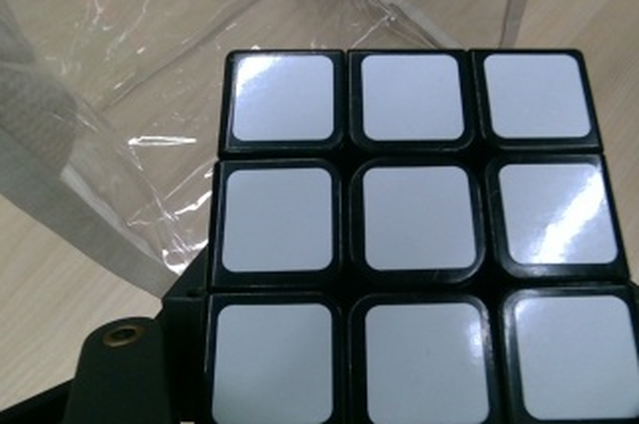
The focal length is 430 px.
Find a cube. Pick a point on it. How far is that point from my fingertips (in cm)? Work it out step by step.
Where the fingertips would meet: at (386, 260), depth: about 11.4 cm
Cube: at (423, 385), depth: about 5.7 cm
Ahead = object depth - fingertip depth = 5.7 - 11.4 = -5.7 cm
Right of the fingertips: about 0.0 cm
Down from the fingertips: about 1.3 cm
Total distance = sqrt(ahead^2 + right^2 + down^2) = sqrt((-5.7)^2 + 0.0^2 + 1.3^2) = 5.8 cm
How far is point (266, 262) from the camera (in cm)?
6.5
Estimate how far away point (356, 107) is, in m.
0.071
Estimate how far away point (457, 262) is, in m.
0.064
